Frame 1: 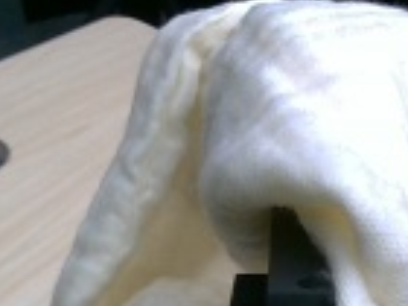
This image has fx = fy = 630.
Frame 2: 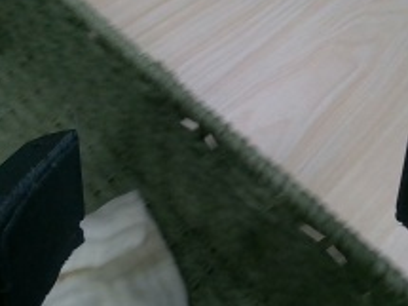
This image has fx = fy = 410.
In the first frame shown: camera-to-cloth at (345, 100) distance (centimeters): 9.2
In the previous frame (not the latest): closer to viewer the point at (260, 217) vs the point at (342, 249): point at (342, 249)
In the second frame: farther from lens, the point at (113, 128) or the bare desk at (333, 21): bare desk at (333, 21)
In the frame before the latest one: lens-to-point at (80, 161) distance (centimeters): 48.6
